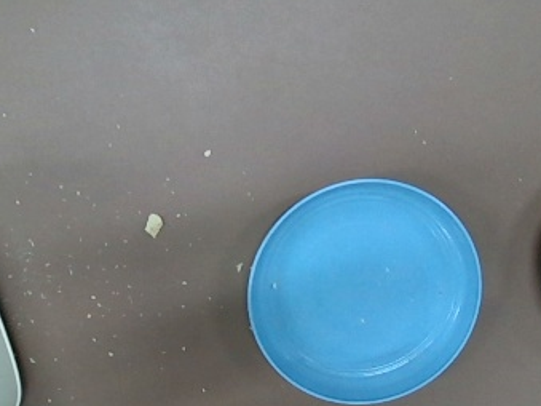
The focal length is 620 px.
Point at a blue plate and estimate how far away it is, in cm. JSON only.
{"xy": [367, 277], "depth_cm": 53.6}
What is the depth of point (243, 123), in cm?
50.5
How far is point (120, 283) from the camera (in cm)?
53.5
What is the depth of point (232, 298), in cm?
54.2
